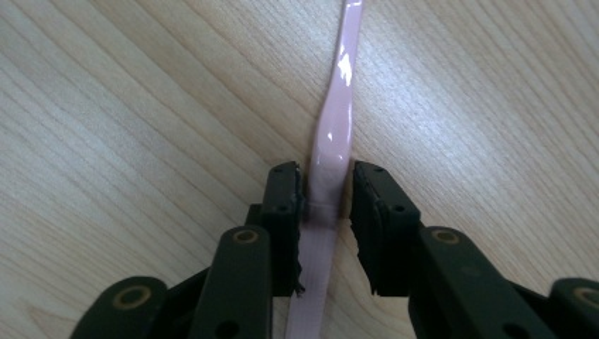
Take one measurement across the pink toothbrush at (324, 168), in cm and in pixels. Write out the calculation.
Real size ≈ 1.2 cm
Edge pixels: (309, 166), (346, 173)
Size in pixels = √((346 − 309)² + (173 − 166)²) = 38 px
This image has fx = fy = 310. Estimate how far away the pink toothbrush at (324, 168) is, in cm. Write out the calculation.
Depth = focal length × real size / size in pixels = 310 × 1.2 / 38 = 9.8 cm
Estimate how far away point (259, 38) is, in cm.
10.2
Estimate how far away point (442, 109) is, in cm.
10.5
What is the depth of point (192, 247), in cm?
11.7
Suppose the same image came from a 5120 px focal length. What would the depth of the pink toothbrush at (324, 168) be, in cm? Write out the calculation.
Depth = focal length × real size / size in pixels = 5120 × 1.2 / 38 = 161.7 cm
